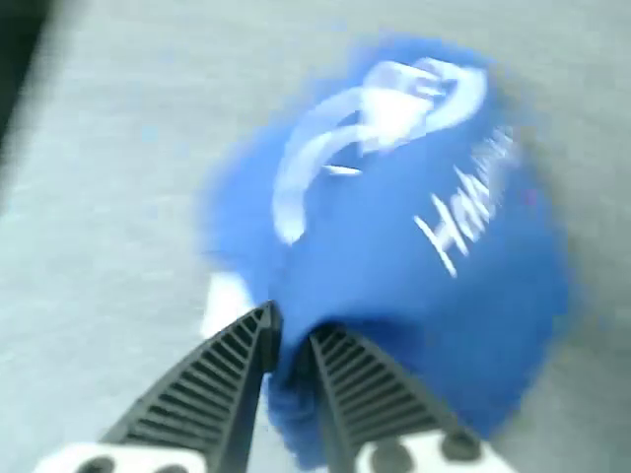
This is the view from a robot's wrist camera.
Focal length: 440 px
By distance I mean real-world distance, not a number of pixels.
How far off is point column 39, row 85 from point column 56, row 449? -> 33 cm
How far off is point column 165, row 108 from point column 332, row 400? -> 35 cm
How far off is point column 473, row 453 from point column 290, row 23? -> 37 cm
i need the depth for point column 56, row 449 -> 32 cm
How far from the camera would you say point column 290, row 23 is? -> 37 cm
